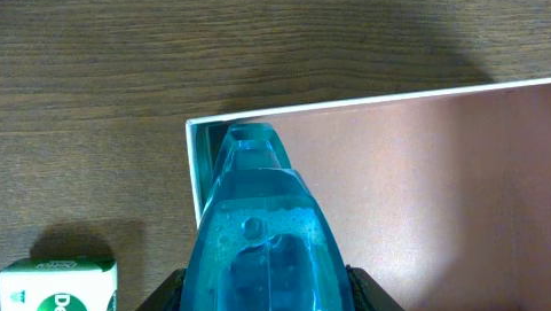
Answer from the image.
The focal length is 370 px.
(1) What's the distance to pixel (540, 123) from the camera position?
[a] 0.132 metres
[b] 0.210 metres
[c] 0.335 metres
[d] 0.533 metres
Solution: b
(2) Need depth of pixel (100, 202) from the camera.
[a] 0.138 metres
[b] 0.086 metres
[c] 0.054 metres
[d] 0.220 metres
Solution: d
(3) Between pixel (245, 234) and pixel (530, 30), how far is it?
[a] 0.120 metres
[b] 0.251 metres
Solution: b
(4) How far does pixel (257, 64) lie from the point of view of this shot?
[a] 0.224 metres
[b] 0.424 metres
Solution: a
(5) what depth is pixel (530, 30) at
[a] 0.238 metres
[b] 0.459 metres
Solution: a
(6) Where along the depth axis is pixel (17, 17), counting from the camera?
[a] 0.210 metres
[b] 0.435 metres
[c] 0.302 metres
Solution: a
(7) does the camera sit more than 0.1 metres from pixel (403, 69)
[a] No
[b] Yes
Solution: b
